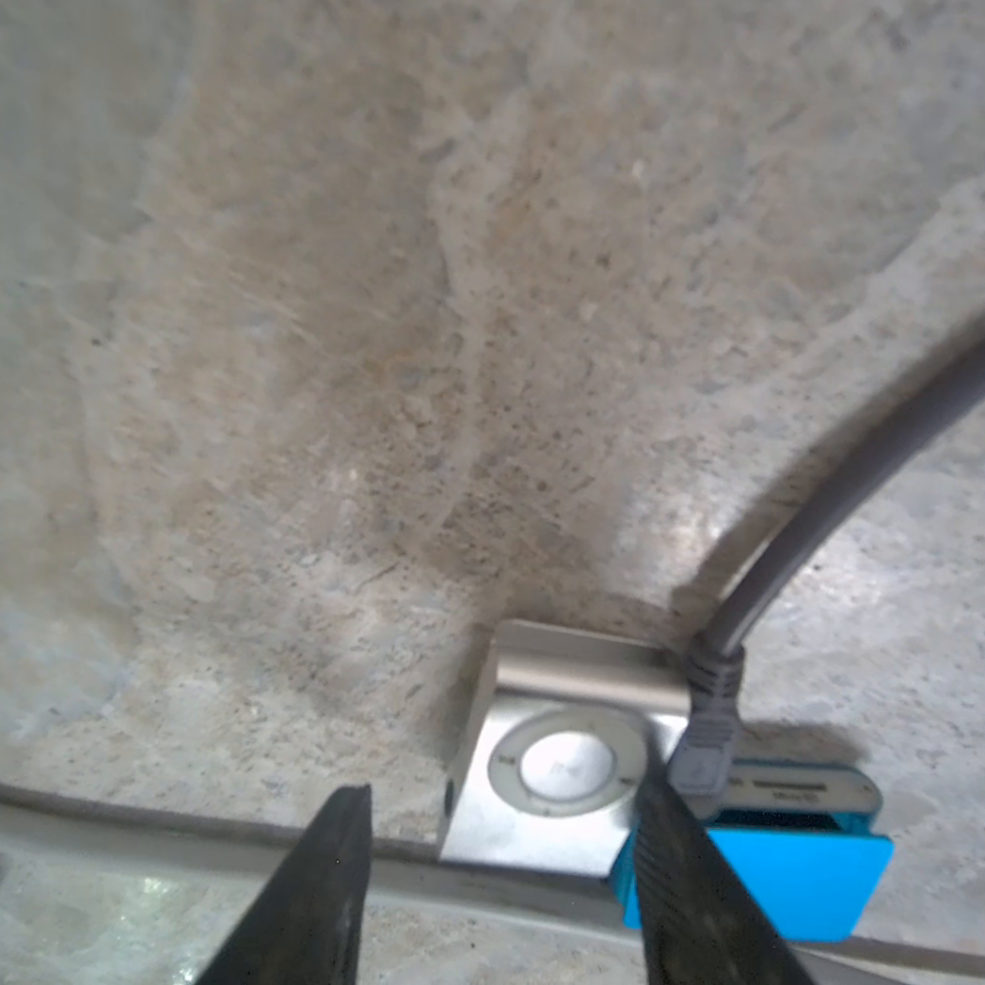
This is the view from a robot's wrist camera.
- to point at the round control wheel seen at 571,759 how must the gripper move in left right and up down
Report lengths in meters. Round it.
- The move is 0.01 meters right and 0.01 meters up.
- Need depth of the round control wheel seen at 571,759 from the camera. Report lengths in meters. Round it.
- 0.09 meters or so.
